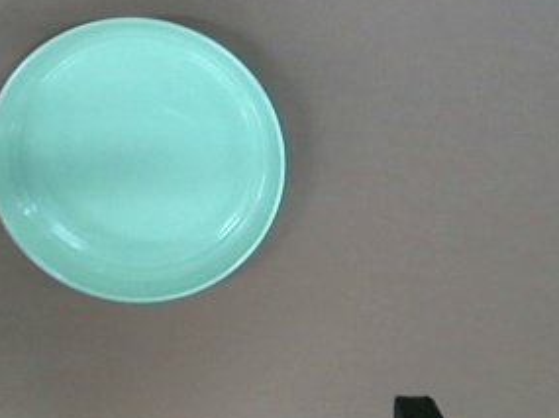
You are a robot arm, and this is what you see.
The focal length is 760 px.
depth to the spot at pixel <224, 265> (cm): 53
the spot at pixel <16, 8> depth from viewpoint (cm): 48
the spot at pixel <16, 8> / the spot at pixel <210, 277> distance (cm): 22
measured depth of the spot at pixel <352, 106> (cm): 51
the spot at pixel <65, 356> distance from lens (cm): 58
